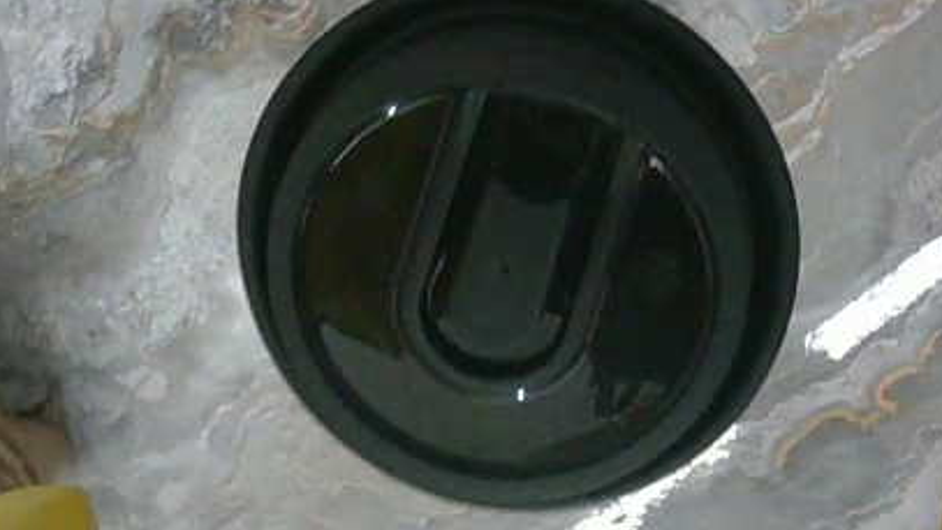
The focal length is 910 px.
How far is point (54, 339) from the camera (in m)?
0.278
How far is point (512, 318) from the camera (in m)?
0.131
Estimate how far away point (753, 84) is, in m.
0.242
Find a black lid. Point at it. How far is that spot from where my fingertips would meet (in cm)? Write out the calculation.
Where the fingertips would meet: at (522, 523), depth ≈ 9.3 cm
Black lid: at (521, 209), depth ≈ 12.6 cm
Forward = object depth - fingertip depth = 12.6 - 9.3 = 3.3 cm
Right of the fingertips ≈ 0.0 cm
Down from the fingertips ≈ -3.2 cm
Distance = √(forward² + right² + down²) = √(3.3² + 0.0² + (-3.2)²) = 4.6 cm
